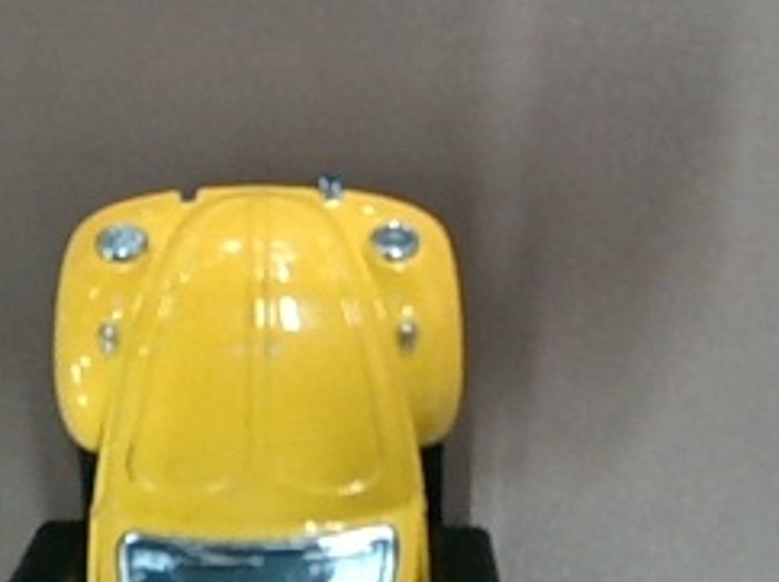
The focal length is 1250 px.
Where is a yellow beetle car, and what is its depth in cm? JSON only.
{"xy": [255, 361], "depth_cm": 13.5}
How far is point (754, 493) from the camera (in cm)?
15.8
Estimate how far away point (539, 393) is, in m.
0.157
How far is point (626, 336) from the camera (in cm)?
15.6
